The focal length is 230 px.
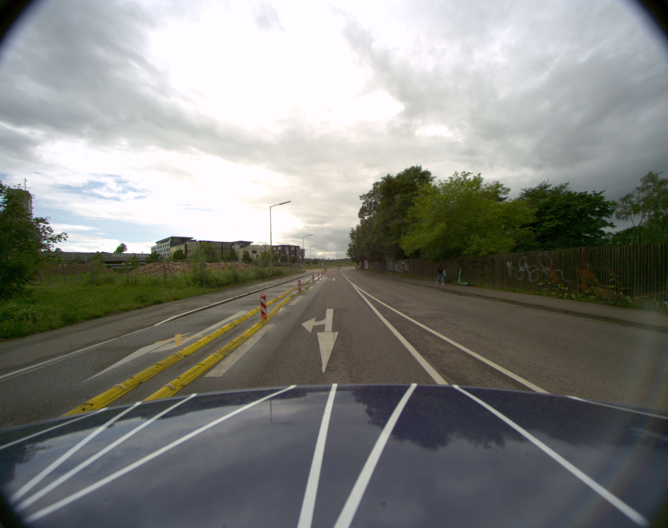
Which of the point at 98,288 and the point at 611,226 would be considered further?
the point at 611,226

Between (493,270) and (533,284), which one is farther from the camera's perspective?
(493,270)

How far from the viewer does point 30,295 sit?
11.4m

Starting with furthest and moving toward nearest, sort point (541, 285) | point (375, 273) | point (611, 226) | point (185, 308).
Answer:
point (611, 226), point (375, 273), point (541, 285), point (185, 308)

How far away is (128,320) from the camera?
7.59 m

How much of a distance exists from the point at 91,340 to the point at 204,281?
875cm

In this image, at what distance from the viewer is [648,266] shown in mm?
7365

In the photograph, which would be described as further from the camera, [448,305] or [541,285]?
[541,285]

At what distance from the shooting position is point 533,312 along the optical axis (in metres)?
8.51

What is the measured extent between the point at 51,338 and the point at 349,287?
14013mm

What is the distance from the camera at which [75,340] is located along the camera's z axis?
5613mm

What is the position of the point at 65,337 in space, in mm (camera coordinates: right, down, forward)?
(-6752, 1768, 5873)

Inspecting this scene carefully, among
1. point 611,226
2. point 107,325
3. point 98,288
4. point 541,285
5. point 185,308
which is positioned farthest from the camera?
point 611,226

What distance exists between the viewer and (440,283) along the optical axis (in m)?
16.9

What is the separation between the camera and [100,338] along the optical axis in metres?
5.77

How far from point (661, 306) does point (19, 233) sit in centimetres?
2517

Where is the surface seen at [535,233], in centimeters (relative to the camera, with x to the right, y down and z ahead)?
(4297, -708, 5040)

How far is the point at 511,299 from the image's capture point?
10.5 metres

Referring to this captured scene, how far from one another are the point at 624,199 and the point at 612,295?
70014 mm

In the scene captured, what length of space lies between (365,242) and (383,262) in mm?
6770

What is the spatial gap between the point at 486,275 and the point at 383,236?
16065 mm

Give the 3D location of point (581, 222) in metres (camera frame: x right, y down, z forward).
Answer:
(47.57, -8.45, 45.26)

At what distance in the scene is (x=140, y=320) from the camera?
7.44 metres
